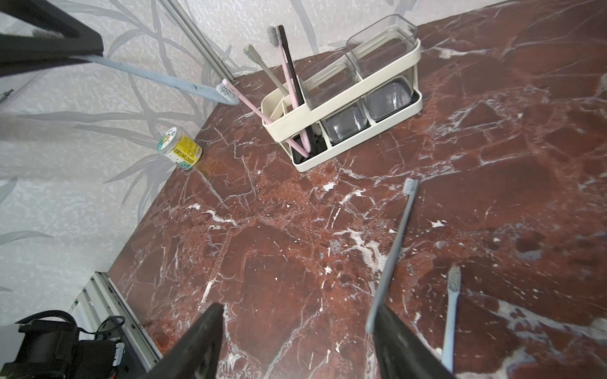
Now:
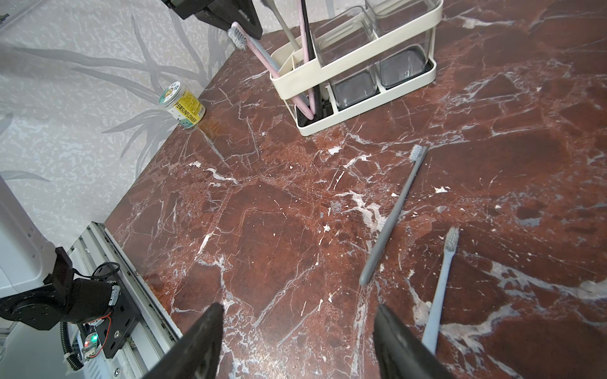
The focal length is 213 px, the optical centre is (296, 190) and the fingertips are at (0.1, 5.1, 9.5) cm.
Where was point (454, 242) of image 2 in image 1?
[457, 282]
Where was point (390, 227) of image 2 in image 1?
[391, 267]
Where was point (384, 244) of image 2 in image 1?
[387, 285]
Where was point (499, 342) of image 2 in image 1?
out of view
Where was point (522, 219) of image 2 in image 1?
[522, 252]
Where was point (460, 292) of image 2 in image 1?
[470, 337]
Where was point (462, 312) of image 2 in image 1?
[474, 359]
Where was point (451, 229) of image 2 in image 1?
[453, 267]
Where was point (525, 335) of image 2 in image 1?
out of view
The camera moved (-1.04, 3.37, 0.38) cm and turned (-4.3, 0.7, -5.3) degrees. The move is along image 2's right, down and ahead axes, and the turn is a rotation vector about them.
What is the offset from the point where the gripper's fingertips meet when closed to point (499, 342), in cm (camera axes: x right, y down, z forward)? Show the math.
Same point in image 1: out of view, so can't triangulate
Depth ≈ 17.8 cm
Right of the camera ≈ 17.1 cm
Down from the camera ≈ 11.8 cm
From the fingertips = (right, down, depth) − fingertips = (17.1, 11.8, 17.8) − (0.1, 5.1, 9.5) = (17.0, 6.7, 8.3) cm
Is that point where the fingertips would close? no
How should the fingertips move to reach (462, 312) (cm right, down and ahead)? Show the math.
Same point in image 1: (474, 359)
Lens distortion: small
Without the rotation = (474, 359) rotated by (4.3, -0.7, 5.3) degrees = (445, 347)
Parallax in y = 347 − 312 = 35 px
Pixels from centre = 347 − 190 = 157 px
Depth = (focal length × move down − pixels from centre × move ahead) ÷ parallax = (213 × 3.37 − 157 × 0.38) ÷ 35 = (717.81 − 59.66) ÷ 35 = 658.15 ÷ 35 = 18.8 cm
Right of the camera ≈ 14.7 cm
Down from the camera ≈ 10.1 cm
From the fingertips = (right, down, depth) − fingertips = (14.7, 10.1, 18.8) − (0.1, 5.1, 9.5) = (14.6, 5.0, 9.3) cm
Is that point where the fingertips would close? no
